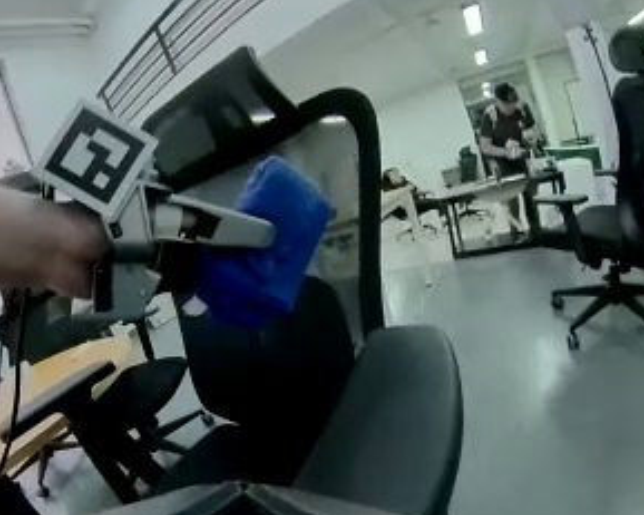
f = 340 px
Prompt: What's the camera's distance to the blue cloth at (257,259)?
Response: ~1 foot.

